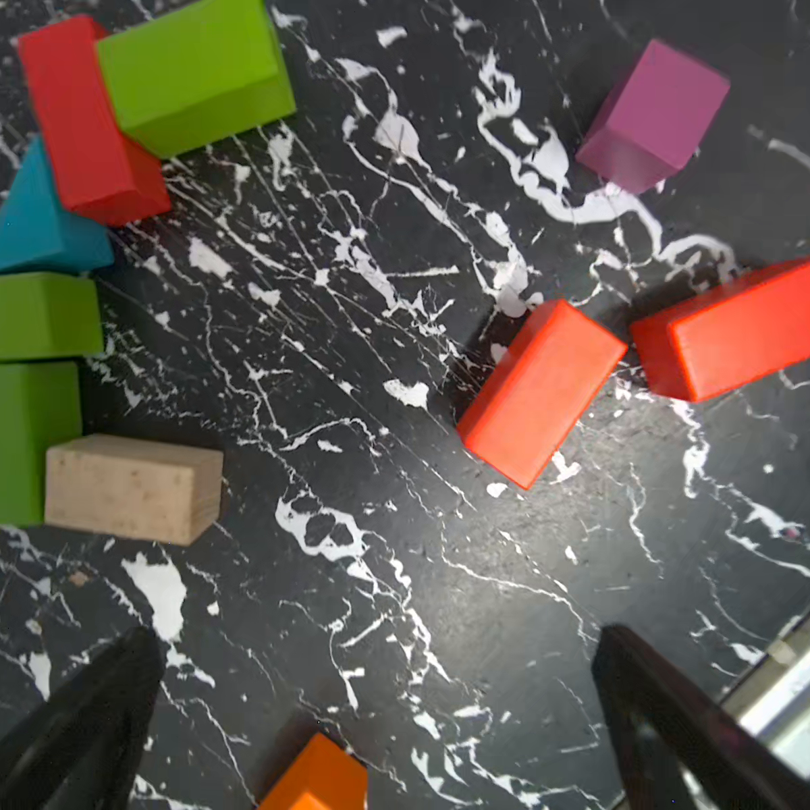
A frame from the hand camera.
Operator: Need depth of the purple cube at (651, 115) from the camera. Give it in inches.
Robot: 5.8 inches
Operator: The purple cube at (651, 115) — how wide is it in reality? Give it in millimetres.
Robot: 32 millimetres
